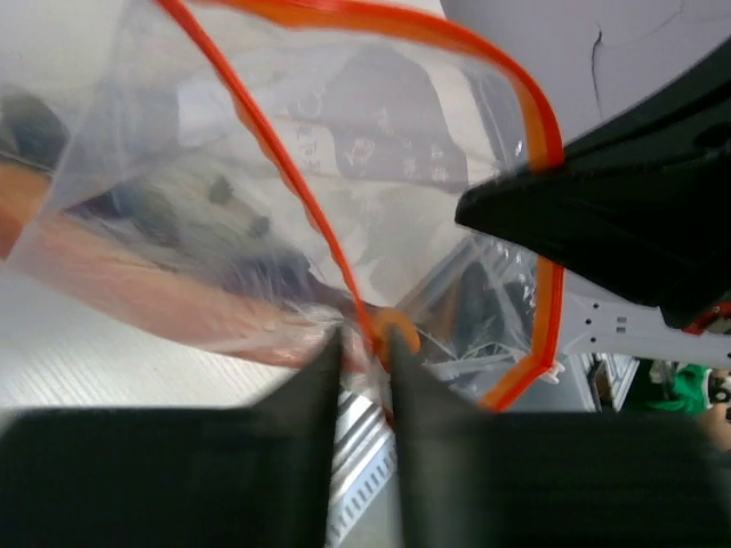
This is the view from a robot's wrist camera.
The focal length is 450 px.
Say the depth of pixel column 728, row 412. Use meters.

1.200 m

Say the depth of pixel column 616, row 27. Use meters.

0.559 m

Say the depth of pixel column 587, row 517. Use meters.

0.029 m

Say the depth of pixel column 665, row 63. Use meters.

0.549 m

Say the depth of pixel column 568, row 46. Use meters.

0.602 m

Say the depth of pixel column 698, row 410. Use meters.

1.205 m

